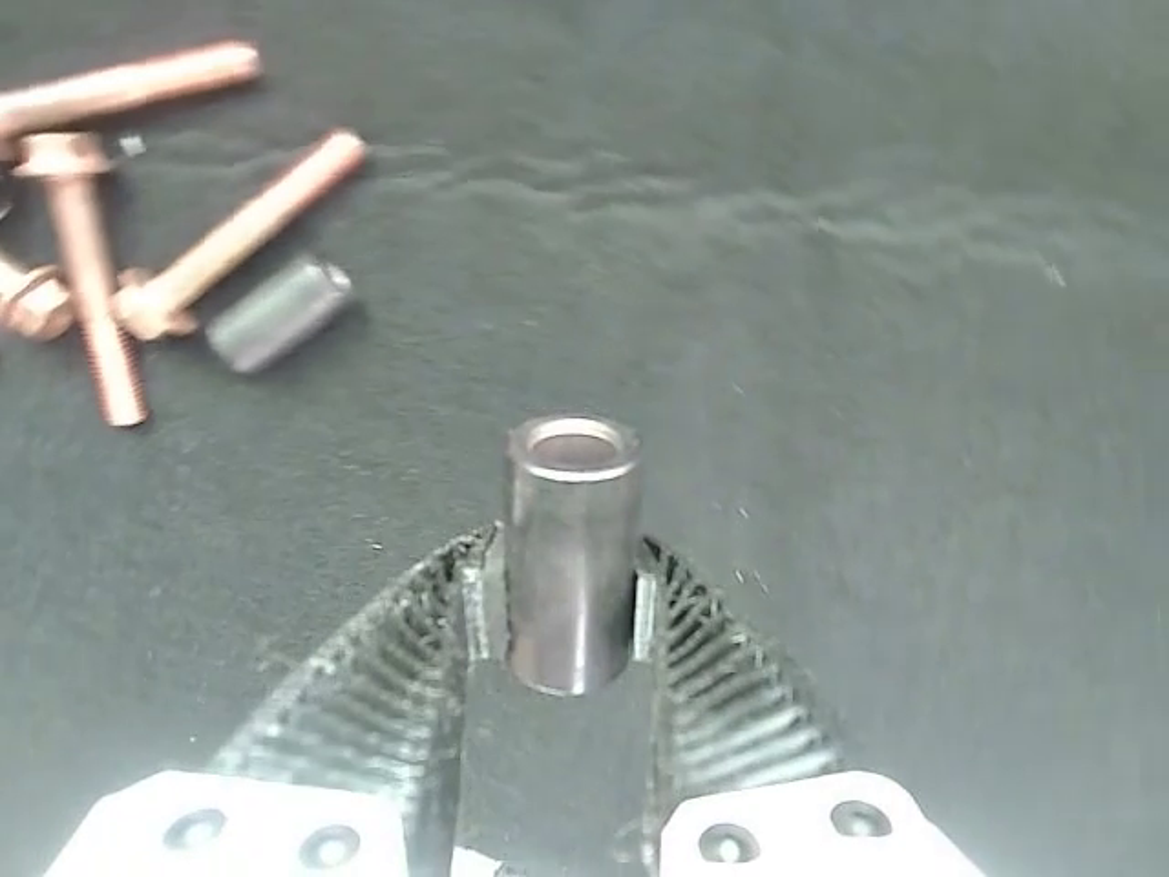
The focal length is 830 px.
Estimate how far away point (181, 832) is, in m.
0.074
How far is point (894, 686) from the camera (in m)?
0.262
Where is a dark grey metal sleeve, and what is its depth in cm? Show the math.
Pixel: (574, 549)
Edges: (571, 417), (571, 695)
Span in pixels = 695 − 417 = 278 px
Real span ≈ 4.0 cm
Depth = focal length × real span ÷ span in pixels = 830 × 4.0 ÷ 278 = 11.9 cm
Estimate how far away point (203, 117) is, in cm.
21.6
